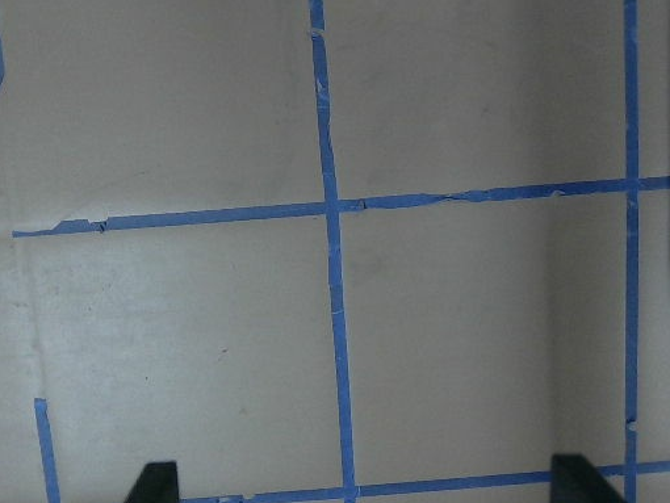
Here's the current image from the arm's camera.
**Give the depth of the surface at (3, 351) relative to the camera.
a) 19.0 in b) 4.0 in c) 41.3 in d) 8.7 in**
a) 19.0 in

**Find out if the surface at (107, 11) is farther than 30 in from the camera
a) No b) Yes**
a) No

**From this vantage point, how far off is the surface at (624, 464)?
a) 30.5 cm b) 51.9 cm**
b) 51.9 cm

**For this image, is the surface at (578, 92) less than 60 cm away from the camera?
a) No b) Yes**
b) Yes

